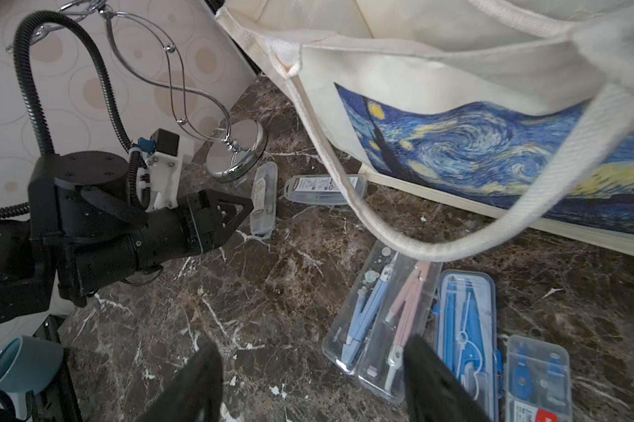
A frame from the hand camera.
Question: how far sideways is the red label near column 547, row 420 from the tool tip
In inches, please.
Answer: Right by 6.8 inches

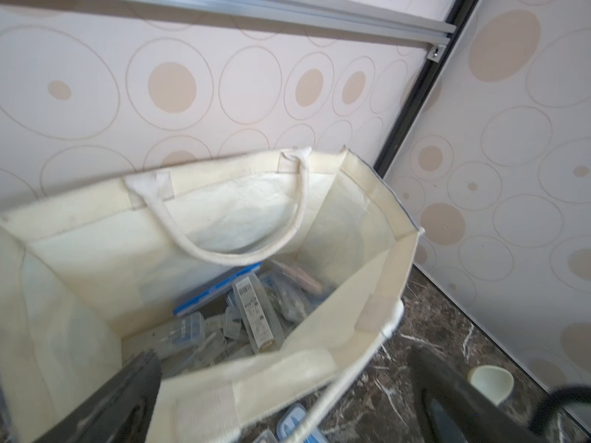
Question: how far sideways is the bag near column 93, row 259 from the tool tip
In inches, please.
Answer: Left by 7.1 inches

